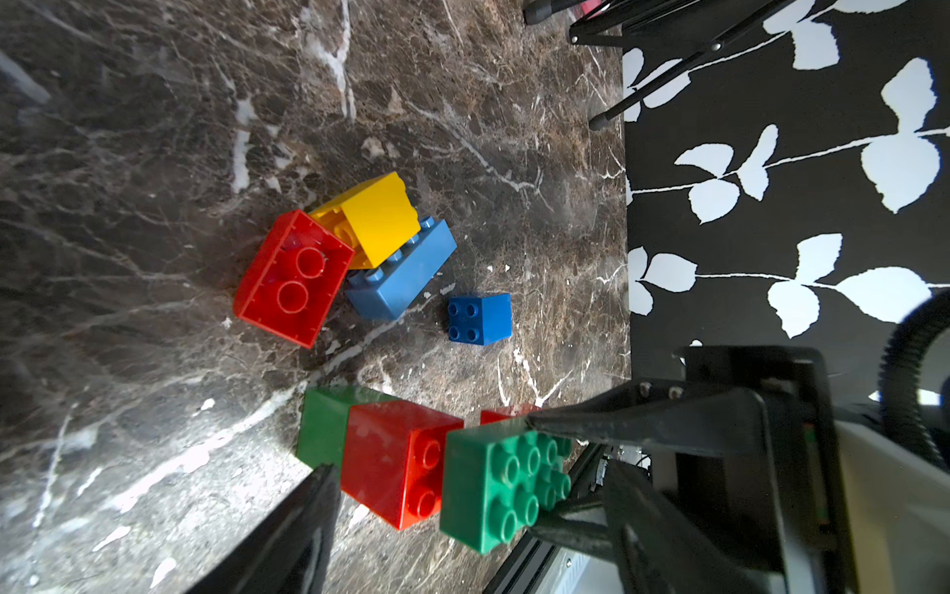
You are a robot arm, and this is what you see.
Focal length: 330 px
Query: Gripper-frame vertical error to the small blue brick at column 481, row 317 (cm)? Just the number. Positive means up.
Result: -3.3
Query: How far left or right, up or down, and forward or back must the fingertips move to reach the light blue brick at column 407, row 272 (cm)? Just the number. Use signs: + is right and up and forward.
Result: (-3.2, 1.5, 10.1)
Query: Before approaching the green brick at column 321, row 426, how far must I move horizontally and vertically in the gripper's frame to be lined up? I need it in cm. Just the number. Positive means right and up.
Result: (-6.6, -3.3)
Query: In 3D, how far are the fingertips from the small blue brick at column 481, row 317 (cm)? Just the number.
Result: 14.0
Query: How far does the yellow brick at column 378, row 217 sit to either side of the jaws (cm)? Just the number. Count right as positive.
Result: -4.3
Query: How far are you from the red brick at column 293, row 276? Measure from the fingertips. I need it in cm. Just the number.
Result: 10.4
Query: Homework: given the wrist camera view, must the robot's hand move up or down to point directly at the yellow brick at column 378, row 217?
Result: up
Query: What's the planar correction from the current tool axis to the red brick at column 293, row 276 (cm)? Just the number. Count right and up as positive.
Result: (-7.4, 2.7)
